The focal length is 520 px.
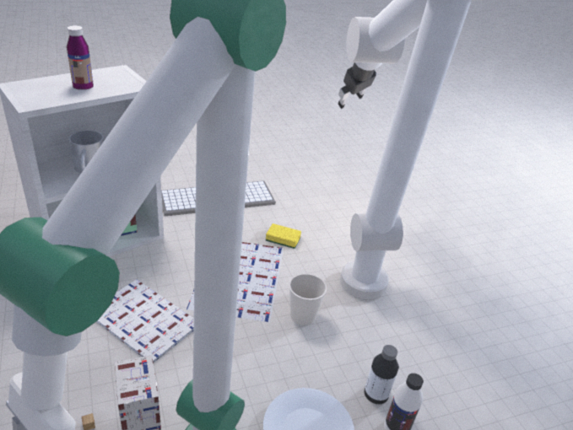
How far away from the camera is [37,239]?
46.4 centimetres

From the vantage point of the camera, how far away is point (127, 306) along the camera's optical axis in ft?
4.110

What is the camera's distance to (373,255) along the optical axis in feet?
4.300

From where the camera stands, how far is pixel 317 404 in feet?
3.549

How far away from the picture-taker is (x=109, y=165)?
18.77 inches

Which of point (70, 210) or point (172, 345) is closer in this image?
point (70, 210)

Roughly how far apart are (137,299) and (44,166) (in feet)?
1.376

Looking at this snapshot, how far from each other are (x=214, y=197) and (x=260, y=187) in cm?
111.3

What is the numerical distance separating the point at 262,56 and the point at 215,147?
11.4 centimetres

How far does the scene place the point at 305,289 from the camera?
1.294 m

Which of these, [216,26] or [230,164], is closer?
[216,26]

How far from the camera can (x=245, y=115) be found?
22.94 inches

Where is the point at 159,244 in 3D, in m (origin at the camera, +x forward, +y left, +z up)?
(1.468, 0.361, -0.085)

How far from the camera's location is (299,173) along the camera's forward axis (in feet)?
6.128

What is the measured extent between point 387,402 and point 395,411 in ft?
0.343

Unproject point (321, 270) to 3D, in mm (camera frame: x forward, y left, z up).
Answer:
(1447, -98, -154)

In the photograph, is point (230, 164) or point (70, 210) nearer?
point (70, 210)
